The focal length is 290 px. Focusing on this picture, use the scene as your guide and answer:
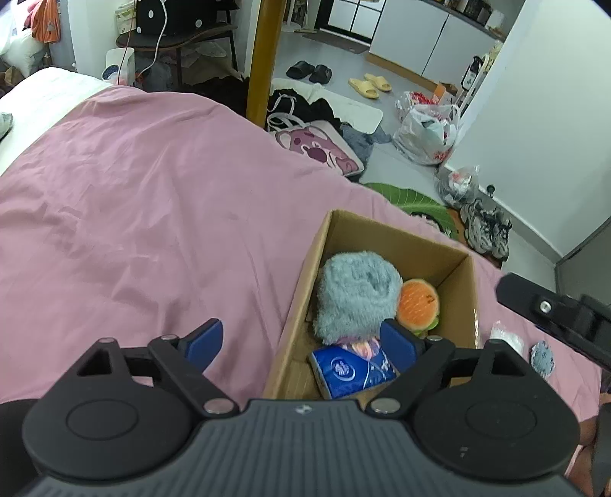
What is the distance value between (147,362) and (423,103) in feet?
5.23

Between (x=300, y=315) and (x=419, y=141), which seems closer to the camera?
(x=300, y=315)

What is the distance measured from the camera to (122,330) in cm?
23.9

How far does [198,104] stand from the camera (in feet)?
1.37

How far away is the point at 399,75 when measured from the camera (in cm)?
186.2

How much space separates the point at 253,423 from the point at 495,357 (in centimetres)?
8.3

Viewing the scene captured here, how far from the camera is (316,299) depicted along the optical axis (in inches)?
10.03

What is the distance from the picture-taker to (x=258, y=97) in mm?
841

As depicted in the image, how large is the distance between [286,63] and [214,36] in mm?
780

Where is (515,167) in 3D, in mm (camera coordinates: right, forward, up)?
(972, 979, 401)

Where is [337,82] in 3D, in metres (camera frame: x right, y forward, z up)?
(0.222, 1.552, 1.099)

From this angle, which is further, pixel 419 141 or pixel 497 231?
pixel 419 141

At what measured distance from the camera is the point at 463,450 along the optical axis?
40 millimetres

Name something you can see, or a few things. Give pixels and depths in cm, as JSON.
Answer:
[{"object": "orange burger toy", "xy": [418, 306], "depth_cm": 27.5}, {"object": "cardboard box", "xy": [385, 233], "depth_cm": 25.8}, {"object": "grey plush roll", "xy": [357, 294], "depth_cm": 23.5}, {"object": "pink bedspread", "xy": [144, 214], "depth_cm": 31.4}, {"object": "blue tissue pack", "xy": [353, 369], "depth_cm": 23.8}]

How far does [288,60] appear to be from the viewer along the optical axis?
1.63 metres

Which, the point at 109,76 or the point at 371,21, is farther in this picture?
the point at 371,21

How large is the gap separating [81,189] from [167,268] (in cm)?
20.6

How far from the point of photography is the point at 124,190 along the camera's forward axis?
32.6 centimetres
